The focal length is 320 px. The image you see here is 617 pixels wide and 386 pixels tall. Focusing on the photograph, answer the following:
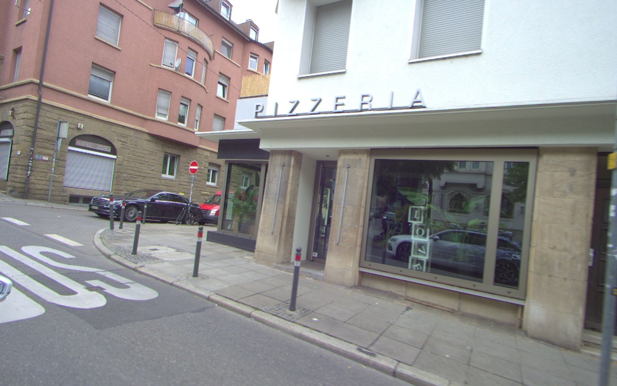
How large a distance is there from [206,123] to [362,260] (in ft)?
69.9

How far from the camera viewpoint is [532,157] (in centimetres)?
497

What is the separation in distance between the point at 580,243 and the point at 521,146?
5.11 feet

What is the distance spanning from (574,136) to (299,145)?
470 cm

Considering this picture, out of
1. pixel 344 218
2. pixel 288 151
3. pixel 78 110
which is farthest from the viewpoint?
pixel 78 110

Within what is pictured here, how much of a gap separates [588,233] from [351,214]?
11.8ft

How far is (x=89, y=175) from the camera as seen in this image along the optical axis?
58.4 feet

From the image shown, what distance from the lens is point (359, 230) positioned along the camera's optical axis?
6196 mm

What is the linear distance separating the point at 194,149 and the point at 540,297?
22.8 metres

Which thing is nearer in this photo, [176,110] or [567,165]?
[567,165]

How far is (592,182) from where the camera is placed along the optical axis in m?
4.52

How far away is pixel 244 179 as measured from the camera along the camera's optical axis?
27747 mm

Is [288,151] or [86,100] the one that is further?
[86,100]

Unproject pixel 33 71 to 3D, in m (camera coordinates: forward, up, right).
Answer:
(15.35, 6.05, -13.38)

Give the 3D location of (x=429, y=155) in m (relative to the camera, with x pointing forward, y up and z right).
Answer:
(5.74, 0.80, 2.17)

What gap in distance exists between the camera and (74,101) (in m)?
16.8

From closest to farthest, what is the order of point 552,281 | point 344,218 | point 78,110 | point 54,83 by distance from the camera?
1. point 552,281
2. point 344,218
3. point 54,83
4. point 78,110

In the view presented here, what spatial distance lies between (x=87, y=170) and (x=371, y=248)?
1782cm

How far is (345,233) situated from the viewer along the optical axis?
628 cm

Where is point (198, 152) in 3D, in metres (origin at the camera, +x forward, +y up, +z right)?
(23.75, 3.56, -8.32)

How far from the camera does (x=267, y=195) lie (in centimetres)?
737

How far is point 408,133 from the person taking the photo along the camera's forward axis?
5789mm

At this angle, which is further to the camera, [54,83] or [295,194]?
[54,83]
